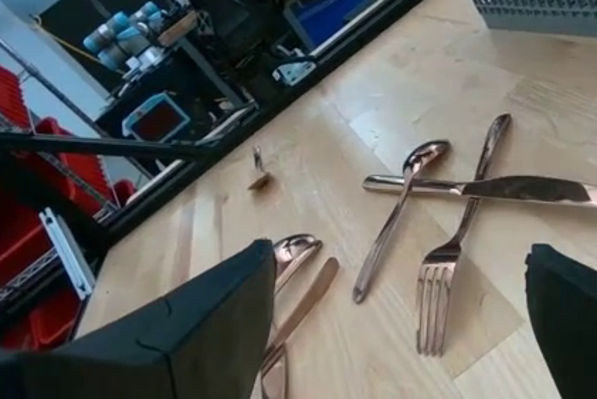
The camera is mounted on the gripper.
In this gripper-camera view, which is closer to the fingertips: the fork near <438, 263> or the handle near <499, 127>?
fork

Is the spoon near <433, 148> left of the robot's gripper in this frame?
No.

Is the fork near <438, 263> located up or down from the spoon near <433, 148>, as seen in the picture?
down

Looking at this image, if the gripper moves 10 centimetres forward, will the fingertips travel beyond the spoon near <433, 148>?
No.

